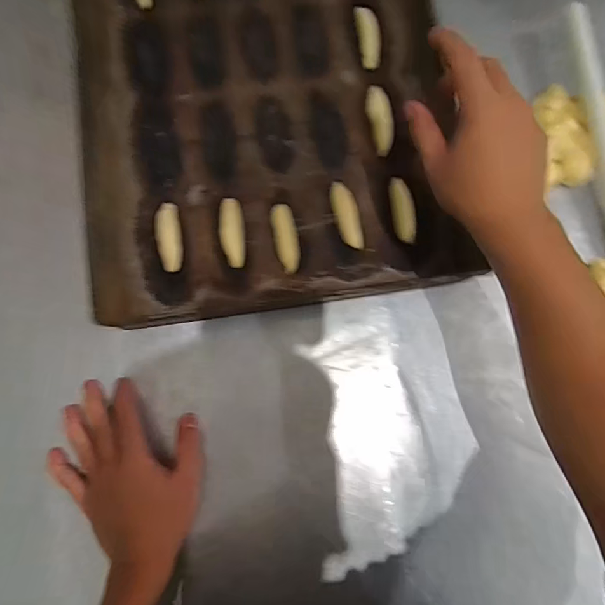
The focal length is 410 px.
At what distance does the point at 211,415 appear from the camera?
0.401 metres

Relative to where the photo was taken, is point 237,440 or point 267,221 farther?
point 267,221

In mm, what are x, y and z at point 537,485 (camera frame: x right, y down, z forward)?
(224, 175, 390)

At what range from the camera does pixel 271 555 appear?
0.378 meters

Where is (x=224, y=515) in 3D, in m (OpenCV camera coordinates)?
(-0.072, 0.197, 0.378)

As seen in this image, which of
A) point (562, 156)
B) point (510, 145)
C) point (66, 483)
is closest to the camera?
point (510, 145)

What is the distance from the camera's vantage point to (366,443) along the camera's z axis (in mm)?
402

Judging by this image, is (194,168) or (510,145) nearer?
(510,145)

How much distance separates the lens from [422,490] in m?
0.393

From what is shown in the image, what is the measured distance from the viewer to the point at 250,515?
382 millimetres

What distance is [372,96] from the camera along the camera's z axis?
445mm

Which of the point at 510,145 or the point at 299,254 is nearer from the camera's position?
the point at 510,145

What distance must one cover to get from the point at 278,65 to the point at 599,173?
370 mm

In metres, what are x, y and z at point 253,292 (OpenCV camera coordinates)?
(-0.050, -0.011, 0.414)

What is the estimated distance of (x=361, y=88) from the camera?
457 millimetres

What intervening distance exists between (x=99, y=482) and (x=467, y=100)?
41.4 centimetres

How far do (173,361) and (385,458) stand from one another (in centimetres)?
22.8

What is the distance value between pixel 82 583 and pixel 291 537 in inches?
10.10

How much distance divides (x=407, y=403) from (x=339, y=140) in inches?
11.38

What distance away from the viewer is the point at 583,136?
0.435m

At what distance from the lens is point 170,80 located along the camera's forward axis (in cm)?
45.2

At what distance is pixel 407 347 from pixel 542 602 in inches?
10.22

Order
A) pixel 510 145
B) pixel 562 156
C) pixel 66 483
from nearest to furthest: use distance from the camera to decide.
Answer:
pixel 510 145, pixel 66 483, pixel 562 156
